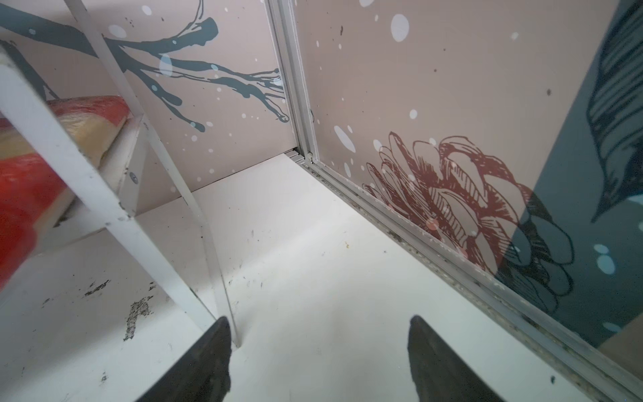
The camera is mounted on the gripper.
In terms of distance to the camera, which is greater: the spot at pixel 472,182 or the spot at pixel 584,124? Answer: spot at pixel 472,182
Of the spot at pixel 84,371 and the spot at pixel 486,29, which is a longer way from the camera? Answer: spot at pixel 84,371
Straight-line distance, the spot at pixel 472,182 to the spot at pixel 364,21 (m)? Leave out the unit. Answer: 0.212
Would the spot at pixel 355,166 be more than 0.26 metres from the camera in this shot? Answer: yes
Estimate depth: the spot at pixel 309,244. (Unit: m) Leave out the unit. Answer: 0.288
